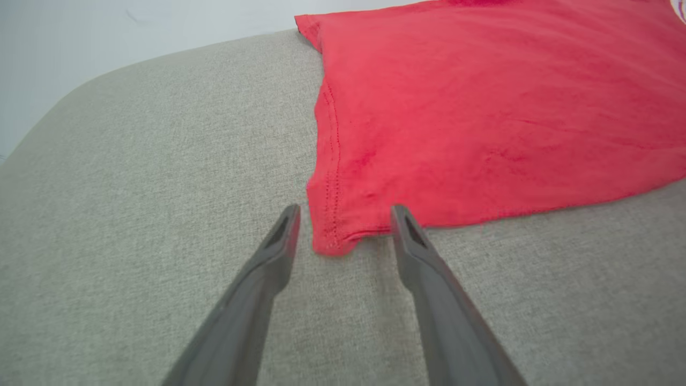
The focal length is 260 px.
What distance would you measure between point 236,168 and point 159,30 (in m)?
0.451

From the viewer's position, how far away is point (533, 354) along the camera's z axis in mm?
100

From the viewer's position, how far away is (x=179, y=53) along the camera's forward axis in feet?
1.015

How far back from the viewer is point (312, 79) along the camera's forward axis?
0.693ft

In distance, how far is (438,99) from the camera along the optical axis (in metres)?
0.177

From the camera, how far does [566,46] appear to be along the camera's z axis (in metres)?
0.203

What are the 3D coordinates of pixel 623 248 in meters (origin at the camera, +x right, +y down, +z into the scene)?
(0.134, 0.030, 0.118)

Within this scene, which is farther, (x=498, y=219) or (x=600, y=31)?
(x=600, y=31)

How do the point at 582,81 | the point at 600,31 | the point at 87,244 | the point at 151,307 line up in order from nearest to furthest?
the point at 151,307
the point at 87,244
the point at 582,81
the point at 600,31

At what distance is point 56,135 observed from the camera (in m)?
0.225

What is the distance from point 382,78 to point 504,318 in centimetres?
16.6

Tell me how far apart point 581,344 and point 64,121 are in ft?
1.354

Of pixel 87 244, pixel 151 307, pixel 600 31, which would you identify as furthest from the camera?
pixel 600 31

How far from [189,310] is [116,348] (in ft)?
0.115

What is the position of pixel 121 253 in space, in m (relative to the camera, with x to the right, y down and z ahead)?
(-0.115, 0.036, 0.134)

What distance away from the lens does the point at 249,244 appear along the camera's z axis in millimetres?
130

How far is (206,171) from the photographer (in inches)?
6.30

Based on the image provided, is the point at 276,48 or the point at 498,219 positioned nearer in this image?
the point at 498,219

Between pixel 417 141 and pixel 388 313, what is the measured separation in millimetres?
94

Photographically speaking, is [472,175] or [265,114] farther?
[265,114]

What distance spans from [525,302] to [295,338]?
9.9 cm

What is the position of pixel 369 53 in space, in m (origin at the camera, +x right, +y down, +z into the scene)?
(0.024, -0.112, 0.220)

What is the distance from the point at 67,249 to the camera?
0.458ft
